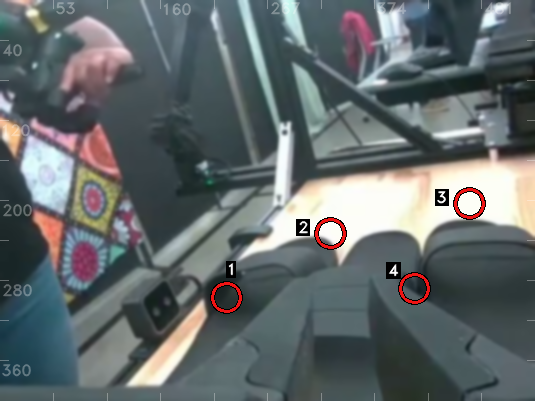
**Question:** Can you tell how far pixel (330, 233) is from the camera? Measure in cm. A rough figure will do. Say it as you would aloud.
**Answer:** fifty-nine centimetres

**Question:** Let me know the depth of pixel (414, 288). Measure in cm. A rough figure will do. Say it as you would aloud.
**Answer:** thirty-eight centimetres

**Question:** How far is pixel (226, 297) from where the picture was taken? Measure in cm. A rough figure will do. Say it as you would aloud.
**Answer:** forty-two centimetres

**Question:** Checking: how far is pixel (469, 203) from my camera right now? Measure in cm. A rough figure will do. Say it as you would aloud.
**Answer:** fifty-six centimetres

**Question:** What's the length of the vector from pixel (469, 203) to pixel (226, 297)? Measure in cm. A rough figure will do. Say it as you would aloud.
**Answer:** thirty-three centimetres

